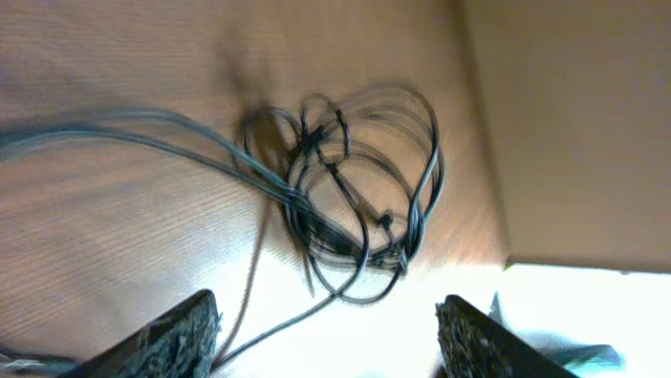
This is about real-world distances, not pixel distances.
[request] Report the point-to-point distance between the point at (52, 196) and the point at (511, 360).
[reply] Somewhere around 159 millimetres.
[request] camera distance: the point at (68, 249) less than the point at (614, 292)? Write 1 for yes and 0 for no.
[reply] 1
[request] Tell me the distance from the viewpoint to the point at (52, 196).
[reply] About 129 millimetres.
[request] So how far away from us is the point at (31, 179) in this picture?
[reply] That's 125 millimetres.
[request] does the point at (511, 360) sit further than 100 millimetres away from the lens
Write 1 for yes and 0 for no.
[reply] 0
[request] What's the depth to the point at (550, 107)?
[reply] Estimated at 651 millimetres.
